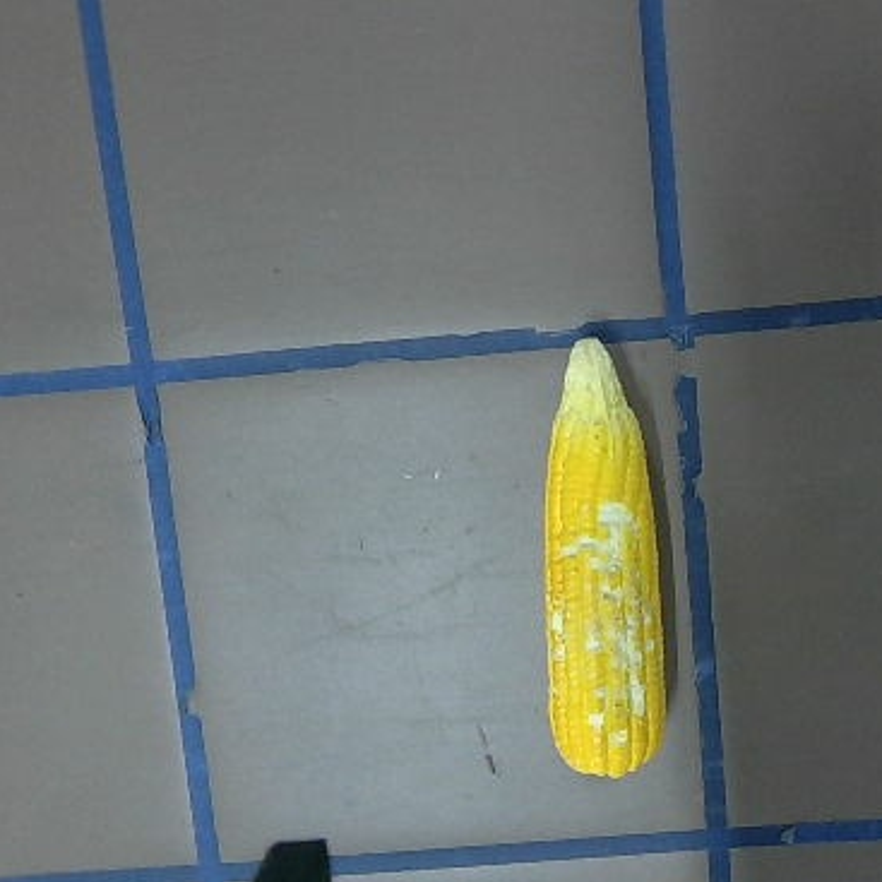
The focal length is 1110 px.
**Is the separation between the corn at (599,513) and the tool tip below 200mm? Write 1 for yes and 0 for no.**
0

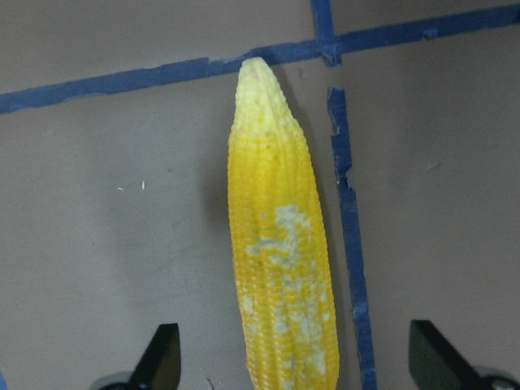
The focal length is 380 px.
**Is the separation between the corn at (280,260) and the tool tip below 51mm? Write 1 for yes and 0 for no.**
1

